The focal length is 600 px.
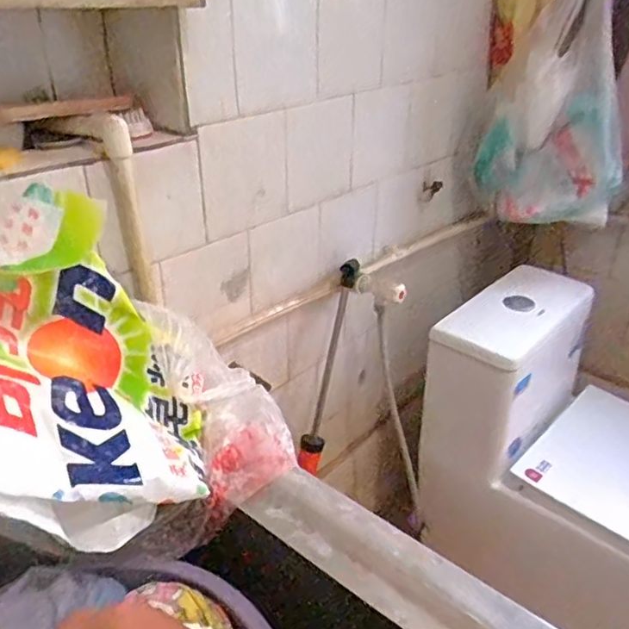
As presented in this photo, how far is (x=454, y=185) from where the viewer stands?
1.127 metres

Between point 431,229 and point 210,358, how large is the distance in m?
0.629

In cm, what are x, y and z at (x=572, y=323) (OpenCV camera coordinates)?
(48.8, 1.8, 113.5)

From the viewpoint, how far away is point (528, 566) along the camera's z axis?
3.627ft

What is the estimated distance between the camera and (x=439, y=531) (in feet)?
3.873

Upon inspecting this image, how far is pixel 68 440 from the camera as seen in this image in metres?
0.513

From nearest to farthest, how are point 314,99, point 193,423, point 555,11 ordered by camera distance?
point 193,423 < point 314,99 < point 555,11

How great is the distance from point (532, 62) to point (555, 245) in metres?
0.369

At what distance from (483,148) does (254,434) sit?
70.0 centimetres

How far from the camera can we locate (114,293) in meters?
0.593

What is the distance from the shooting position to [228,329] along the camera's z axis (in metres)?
0.873

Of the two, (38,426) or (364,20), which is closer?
(38,426)

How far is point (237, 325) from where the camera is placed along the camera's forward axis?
88.3 cm

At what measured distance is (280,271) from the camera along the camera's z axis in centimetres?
94.0

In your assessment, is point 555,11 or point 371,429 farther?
point 371,429

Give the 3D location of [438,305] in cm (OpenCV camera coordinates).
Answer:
(27.4, -1.9, 133.6)

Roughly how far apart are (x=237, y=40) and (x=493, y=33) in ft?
1.645

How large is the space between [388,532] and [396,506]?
0.772 metres

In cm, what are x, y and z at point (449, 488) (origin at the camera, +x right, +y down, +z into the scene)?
(25.7, 33.3, 112.7)

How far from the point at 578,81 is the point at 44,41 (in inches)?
29.07

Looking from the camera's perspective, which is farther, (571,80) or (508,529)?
(508,529)

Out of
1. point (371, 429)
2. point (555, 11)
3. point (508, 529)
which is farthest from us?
point (371, 429)

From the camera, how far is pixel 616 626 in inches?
42.21
